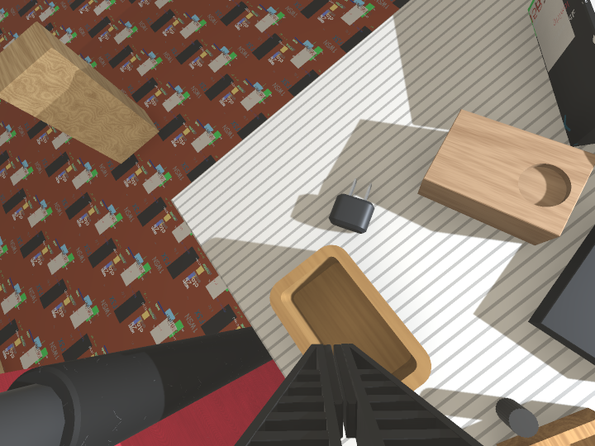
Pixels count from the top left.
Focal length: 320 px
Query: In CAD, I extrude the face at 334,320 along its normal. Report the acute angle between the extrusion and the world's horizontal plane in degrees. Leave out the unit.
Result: 90
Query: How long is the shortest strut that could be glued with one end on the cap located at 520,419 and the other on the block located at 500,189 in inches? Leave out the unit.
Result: 4.1
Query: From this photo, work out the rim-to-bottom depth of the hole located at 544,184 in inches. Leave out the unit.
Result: 0.2
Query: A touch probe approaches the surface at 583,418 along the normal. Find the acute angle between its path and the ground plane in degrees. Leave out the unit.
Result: 0
